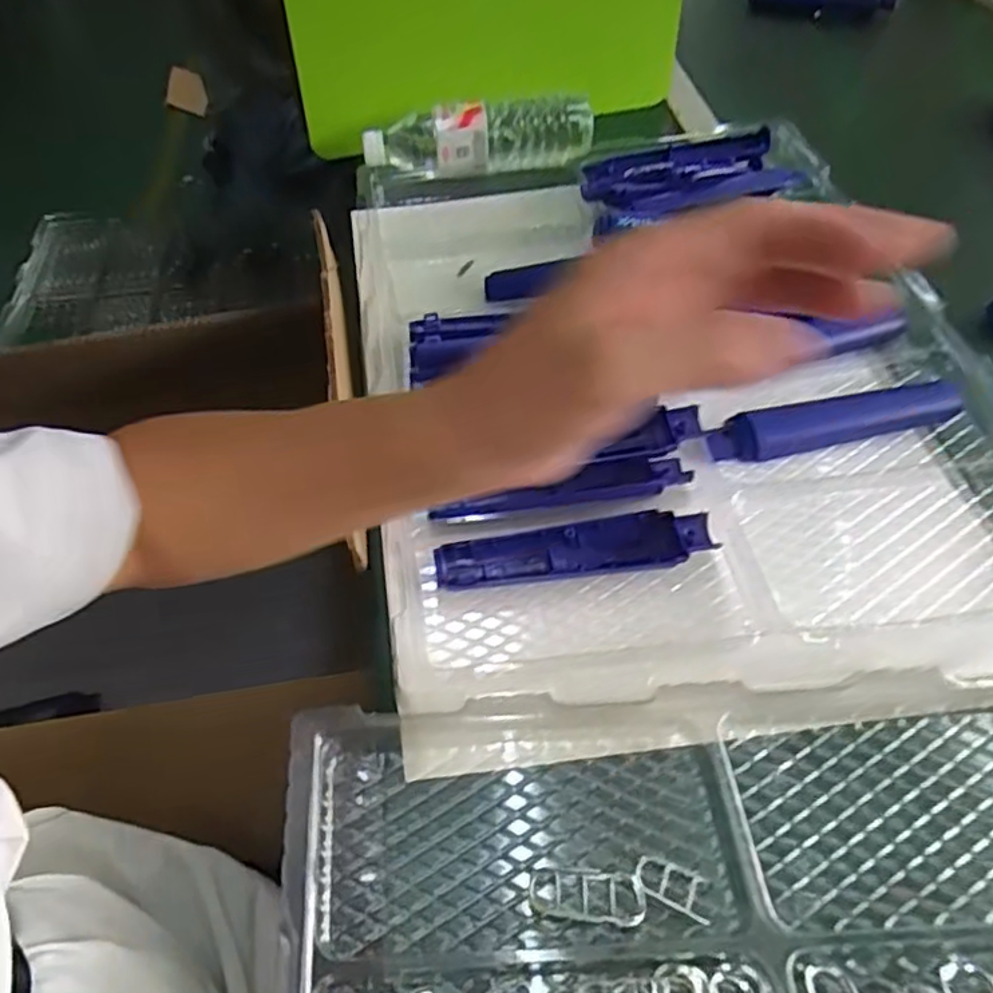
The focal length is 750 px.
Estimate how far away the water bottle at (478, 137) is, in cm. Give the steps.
Edges: (361, 146), (593, 128)
Actual size ≈ 23.0 cm
Apparent size = sqrt((593 - 361)^2 + (146 - 128)^2) = 233 px
Depth = focal length * actual size / apparent size = 750 * 23.0 / 233 = 74.0 cm
